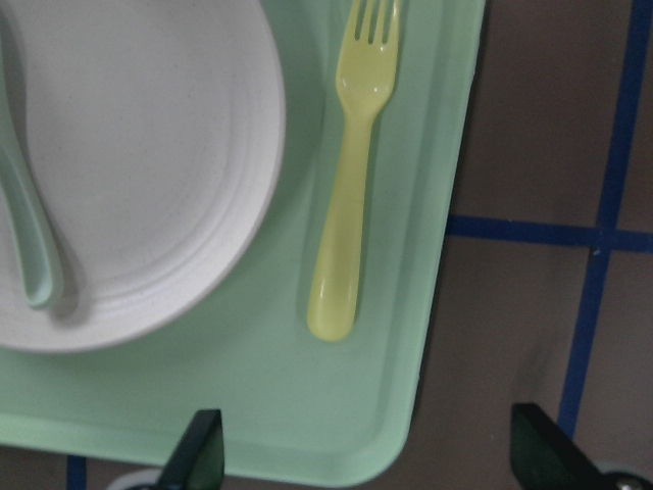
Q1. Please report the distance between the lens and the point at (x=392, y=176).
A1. It's 21.5 centimeters away.

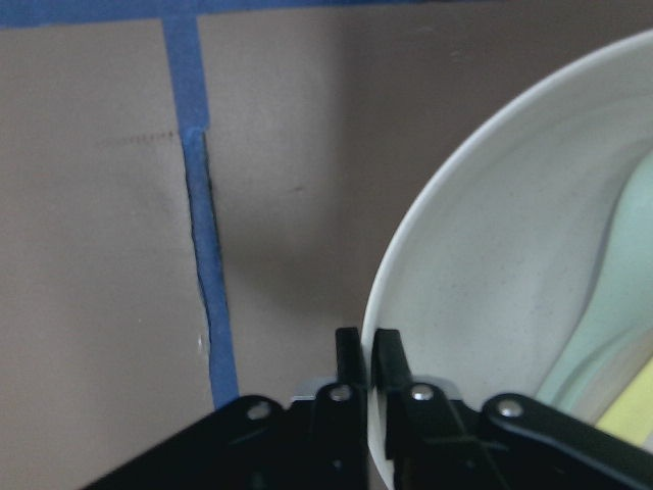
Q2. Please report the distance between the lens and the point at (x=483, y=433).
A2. It's 8.9 centimeters away.

